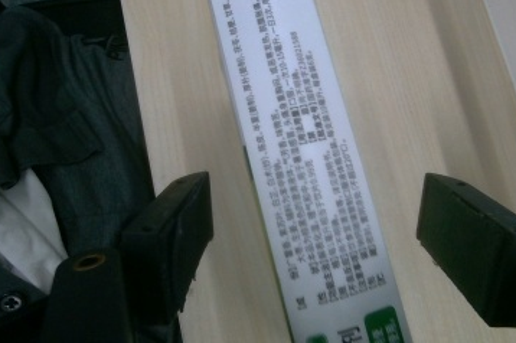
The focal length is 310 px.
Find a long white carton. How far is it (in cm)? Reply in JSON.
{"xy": [306, 170], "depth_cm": 7.5}
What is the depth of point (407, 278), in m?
0.17
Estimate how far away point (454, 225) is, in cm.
8.7
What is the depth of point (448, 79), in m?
0.18
